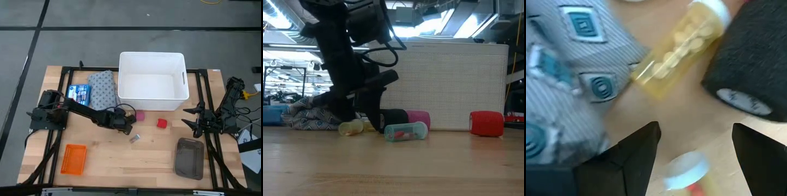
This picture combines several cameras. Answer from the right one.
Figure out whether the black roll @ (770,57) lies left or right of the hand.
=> right
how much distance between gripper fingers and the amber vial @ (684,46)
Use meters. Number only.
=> 0.050
